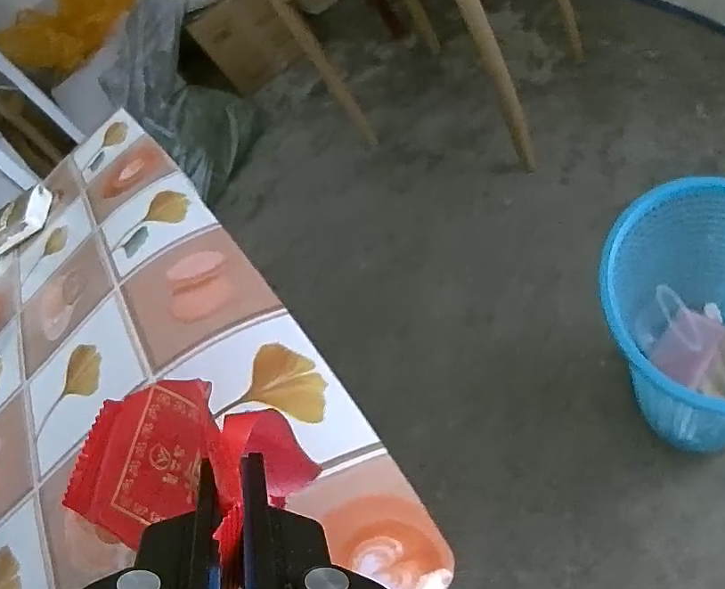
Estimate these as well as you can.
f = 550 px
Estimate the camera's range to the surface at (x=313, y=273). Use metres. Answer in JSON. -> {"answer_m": 0.936}
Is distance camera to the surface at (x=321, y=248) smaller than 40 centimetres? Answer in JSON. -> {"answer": false}
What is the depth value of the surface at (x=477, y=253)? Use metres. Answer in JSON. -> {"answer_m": 0.816}
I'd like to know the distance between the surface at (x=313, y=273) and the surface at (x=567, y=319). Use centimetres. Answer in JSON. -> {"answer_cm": 43.7}
